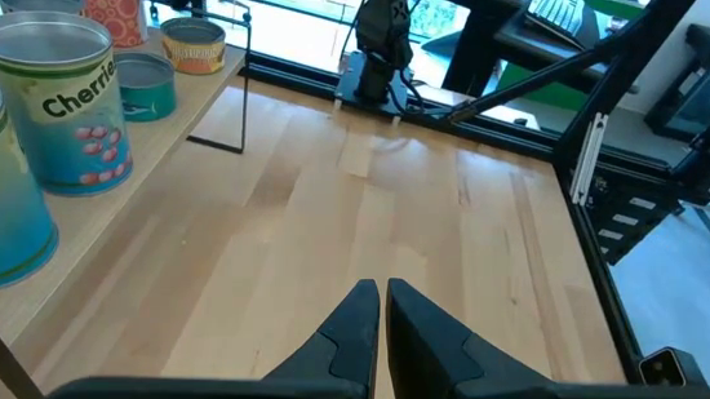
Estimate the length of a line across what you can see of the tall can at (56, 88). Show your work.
Actual size: about 11.5 cm
Opposite edges: (34, 12), (88, 193)
Size in the image = sqrt((88 - 34)^2 + (193 - 12)^2) = 189 px
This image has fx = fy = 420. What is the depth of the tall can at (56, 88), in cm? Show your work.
Depth = focal length * actual size / size in the image = 420 * 11.5 / 189 = 25.6 cm
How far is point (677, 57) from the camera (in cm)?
291.7
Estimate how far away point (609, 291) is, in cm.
55.0
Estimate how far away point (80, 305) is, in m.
0.388
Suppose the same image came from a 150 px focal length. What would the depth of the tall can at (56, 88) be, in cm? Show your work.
Depth = focal length * actual size / size in the image = 150 * 11.5 / 189 = 9.1 cm
